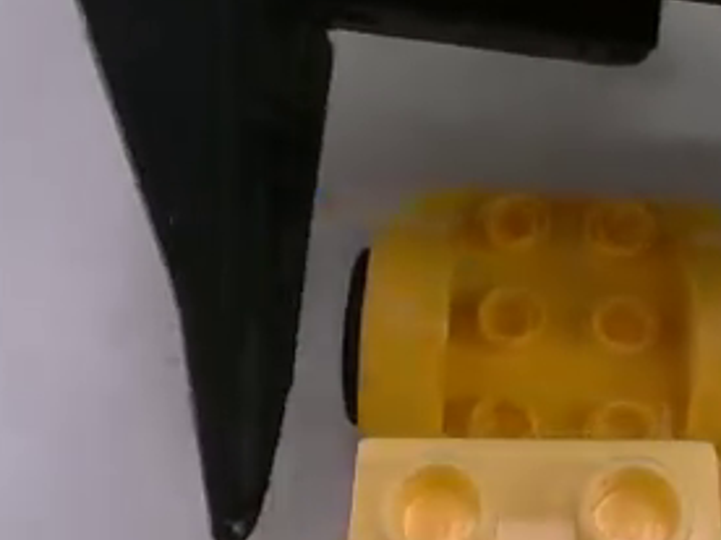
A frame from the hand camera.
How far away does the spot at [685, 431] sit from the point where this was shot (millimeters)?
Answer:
~115 mm
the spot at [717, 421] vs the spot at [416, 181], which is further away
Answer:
the spot at [416, 181]
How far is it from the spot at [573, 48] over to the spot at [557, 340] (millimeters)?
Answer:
~52 mm
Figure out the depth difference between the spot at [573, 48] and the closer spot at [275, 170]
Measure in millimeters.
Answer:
~30 mm
